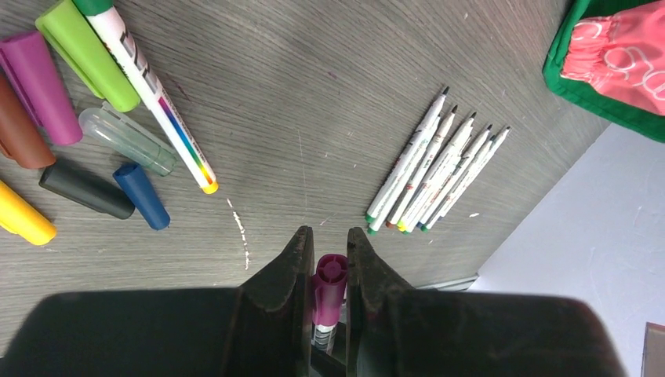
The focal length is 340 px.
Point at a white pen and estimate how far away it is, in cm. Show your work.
Location: (402, 162)
Endpoints: (367, 221), (448, 88)
Span in the image = √((448 - 367)² + (221 - 88)²) = 156 px
Real span ≈ 13.4 cm
Distance from the camera = focal length · real span / span in the image = 340 · 13.4 / 156 = 29.2 cm
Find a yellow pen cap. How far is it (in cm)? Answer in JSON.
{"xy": [23, 221], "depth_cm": 14.3}
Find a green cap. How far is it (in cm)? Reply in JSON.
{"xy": [63, 27], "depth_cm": 11.2}
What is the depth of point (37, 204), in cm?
15.1
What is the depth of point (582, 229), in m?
0.65
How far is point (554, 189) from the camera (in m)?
0.69
